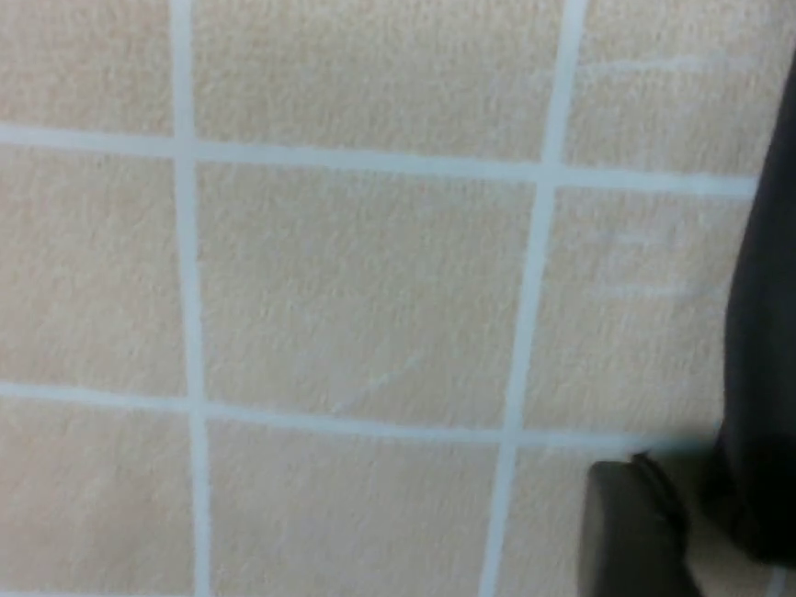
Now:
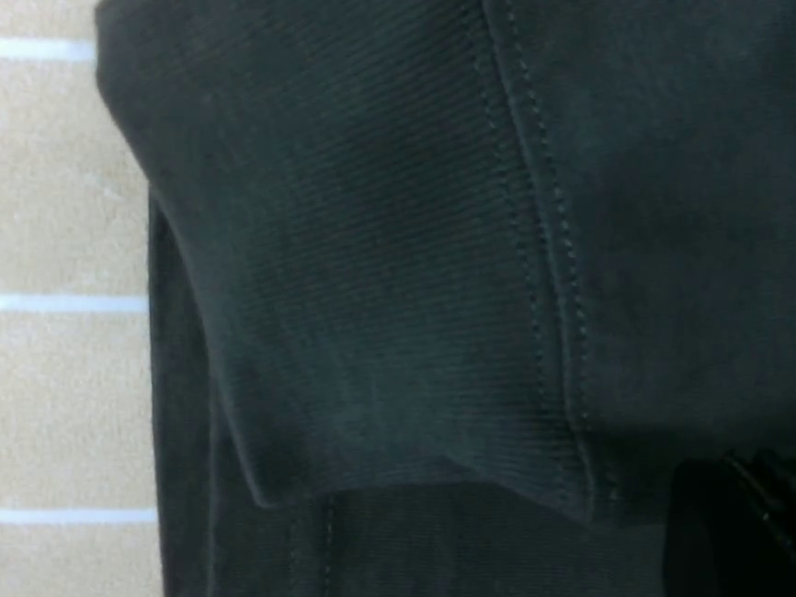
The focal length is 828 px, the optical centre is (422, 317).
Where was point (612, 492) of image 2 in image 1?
moved
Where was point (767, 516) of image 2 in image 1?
on the gripper
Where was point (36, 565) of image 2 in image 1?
out of view
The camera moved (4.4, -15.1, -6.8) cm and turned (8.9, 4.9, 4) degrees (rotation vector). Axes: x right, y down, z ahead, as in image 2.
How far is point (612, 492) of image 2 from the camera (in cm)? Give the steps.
Match in image 1: it moved, so can't triangulate
Depth by eye ≈ 10.2 cm
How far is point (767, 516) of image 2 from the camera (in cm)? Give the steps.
Match in image 1: it moves with the camera, so can't triangulate
Depth by eye ≈ 9.7 cm
